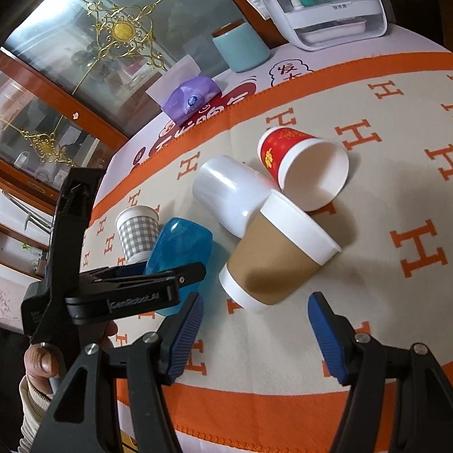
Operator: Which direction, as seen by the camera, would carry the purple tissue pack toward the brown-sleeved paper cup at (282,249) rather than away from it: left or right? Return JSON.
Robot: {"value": "right"}
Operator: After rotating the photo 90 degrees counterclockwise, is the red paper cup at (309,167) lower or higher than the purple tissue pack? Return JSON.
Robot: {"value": "higher"}
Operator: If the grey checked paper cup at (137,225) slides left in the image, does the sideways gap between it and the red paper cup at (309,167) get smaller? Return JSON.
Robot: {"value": "no"}
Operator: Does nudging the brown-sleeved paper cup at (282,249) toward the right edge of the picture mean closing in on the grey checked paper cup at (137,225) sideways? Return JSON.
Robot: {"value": "no"}
